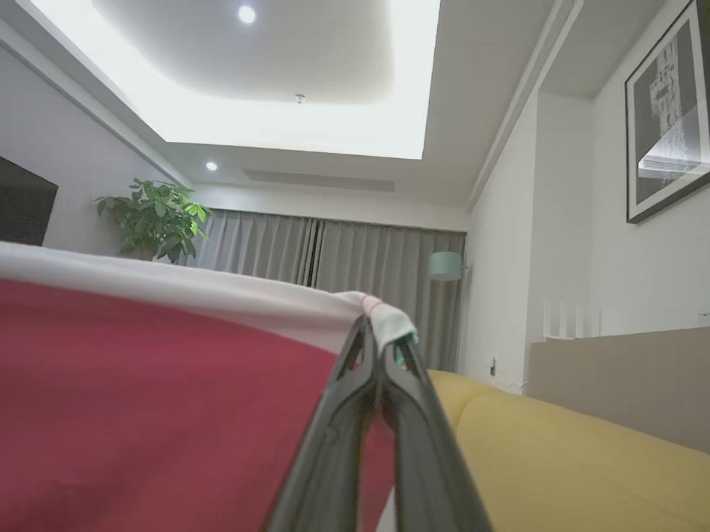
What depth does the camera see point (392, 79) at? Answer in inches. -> Estimated at 95.4 inches.
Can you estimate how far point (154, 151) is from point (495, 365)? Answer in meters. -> Somewhere around 3.470 meters.
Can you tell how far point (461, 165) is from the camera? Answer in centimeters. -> Point (461, 165) sits about 309.5 centimeters away.
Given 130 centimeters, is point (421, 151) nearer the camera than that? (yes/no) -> No
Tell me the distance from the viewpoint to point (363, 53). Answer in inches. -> Roughly 89.6 inches from the viewpoint.
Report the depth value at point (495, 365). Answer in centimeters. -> I'd say 197.6 centimeters.
